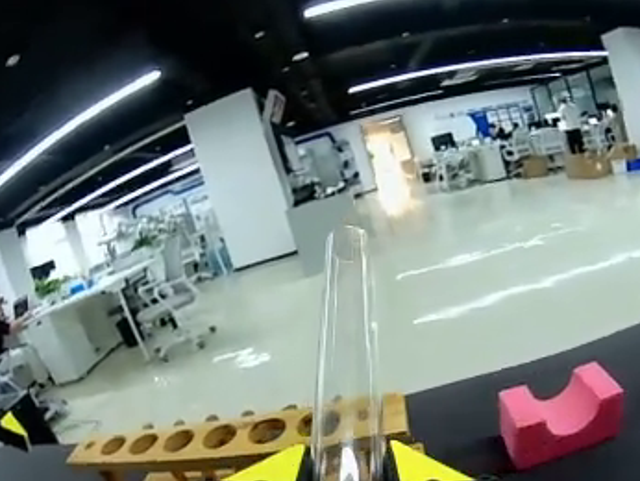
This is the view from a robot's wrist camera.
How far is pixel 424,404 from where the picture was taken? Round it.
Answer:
0.3 m
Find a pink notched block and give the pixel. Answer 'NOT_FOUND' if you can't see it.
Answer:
565,415
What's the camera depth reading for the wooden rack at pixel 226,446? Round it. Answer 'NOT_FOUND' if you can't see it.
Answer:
0.2 m
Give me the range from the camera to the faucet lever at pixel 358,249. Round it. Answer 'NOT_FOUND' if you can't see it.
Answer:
NOT_FOUND
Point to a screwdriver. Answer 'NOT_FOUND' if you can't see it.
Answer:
NOT_FOUND
